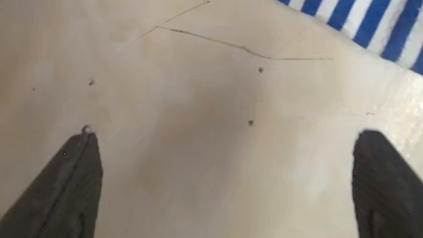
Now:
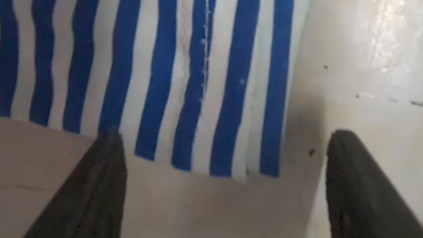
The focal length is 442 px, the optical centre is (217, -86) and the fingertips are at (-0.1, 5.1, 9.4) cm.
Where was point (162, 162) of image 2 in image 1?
[373, 51]
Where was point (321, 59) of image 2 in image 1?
out of view
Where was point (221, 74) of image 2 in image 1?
out of view
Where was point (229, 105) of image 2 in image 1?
out of view
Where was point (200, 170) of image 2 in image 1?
[406, 62]
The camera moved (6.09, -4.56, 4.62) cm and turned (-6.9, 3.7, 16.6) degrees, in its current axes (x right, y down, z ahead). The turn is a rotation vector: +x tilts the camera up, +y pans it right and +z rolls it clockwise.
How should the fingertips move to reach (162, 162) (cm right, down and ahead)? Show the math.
In image 1: (373, 51)
Lens distortion: small
Without the rotation = (373, 51) rotated by (6.9, -3.7, -16.6) degrees = (362, -51)
Disparity in y = -51 - 162 = -213 px
Pixels from centre = -51 - (-86) = 35 px
Depth = (focal length · move down - pixels from centre · move ahead) / disparity = (442 · (-4.56) - 35 · 4.62) / (-213) = (-2015.52 - 161.7) / (-213) = -2177.22 / (-213) = 10.2 cm
Right of the camera ≈ -1.3 cm
Down from the camera ≈ 5.4 cm
Offset = (right, down, depth) - fingertips = (-1.3, 5.4, 10.2) - (-0.1, 5.1, 9.4) = (-1.2, 0.3, 0.8) cm
Would the fingertips close on that exact spot? maybe
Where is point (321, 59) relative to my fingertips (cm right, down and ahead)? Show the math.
In image 1: out of view, so can't triangulate
Depth by eye ≈ 10.3 cm
Right of the camera ≈ 2.4 cm
Down from the camera ≈ 3.2 cm
Offset = (right, down, depth) - fingertips = (2.4, 3.2, 10.3) - (-0.1, 5.1, 9.4) = (2.5, -1.9, 0.9) cm
Would the fingertips close on that exact spot? no
